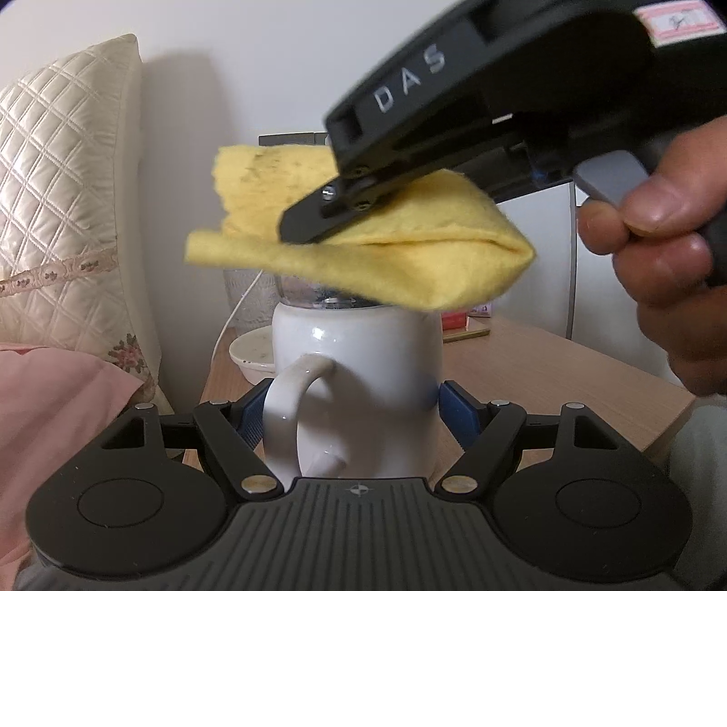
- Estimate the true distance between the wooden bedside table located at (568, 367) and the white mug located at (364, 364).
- Approximately 0.260 m.
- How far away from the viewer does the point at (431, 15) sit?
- Approximately 0.483 m.
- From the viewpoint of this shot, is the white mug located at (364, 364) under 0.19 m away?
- Yes.
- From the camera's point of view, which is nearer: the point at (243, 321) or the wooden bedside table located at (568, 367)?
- The wooden bedside table located at (568, 367).
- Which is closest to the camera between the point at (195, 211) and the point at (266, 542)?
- The point at (266, 542).
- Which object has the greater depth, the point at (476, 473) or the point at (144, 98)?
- The point at (144, 98).
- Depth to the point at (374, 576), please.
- Approximately 0.038 m.
